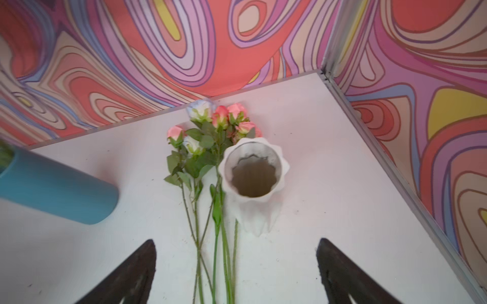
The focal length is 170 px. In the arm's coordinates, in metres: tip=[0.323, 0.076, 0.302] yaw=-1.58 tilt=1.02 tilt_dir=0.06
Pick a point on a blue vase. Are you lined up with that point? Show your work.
Blue vase: pixel (41, 184)
Going straight down, the gripper lands at: (253, 260)
Error right in the image ≈ -0.360 m
Error up in the image ≈ 0.104 m
Image right, in the arm's axes = (cos(yaw), sin(yaw)) = (cos(-1.58), sin(-1.58)) = (-0.009, -1.000)
Image up, in the arm's axes = (-sin(yaw), cos(yaw)) = (1.000, -0.009)
Move = error right × image right + error up × image up = -0.360 × (-0.009, -1.000) + 0.104 × (1.000, -0.009) = (0.107, 0.359) m
Target = tip + move = (0.323, 0.076) + (0.107, 0.359) = (0.430, 0.435) m
Length of the move = √(0.107² + 0.359²) = 0.375 m
Lined up (within 0.02 m)? 0.375 ≥ 0.02, so no
